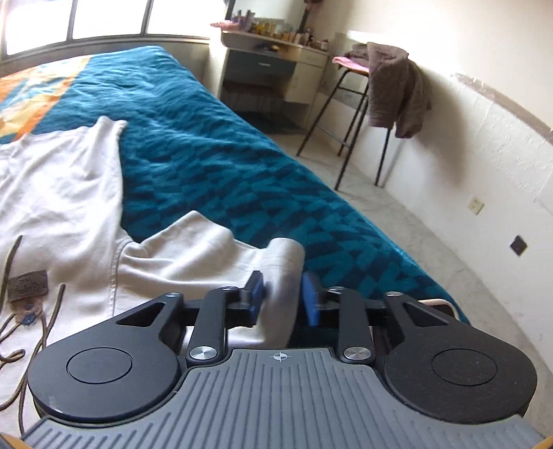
**Question:** At what distance from the camera does the brown garment appear? [feet] Return JSON.
**Answer:** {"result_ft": 3.7}

**Question:** Locate a dresser with one point. Return JSON.
**Answer:** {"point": [274, 71]}

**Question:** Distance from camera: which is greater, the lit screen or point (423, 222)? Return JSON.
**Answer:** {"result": null}

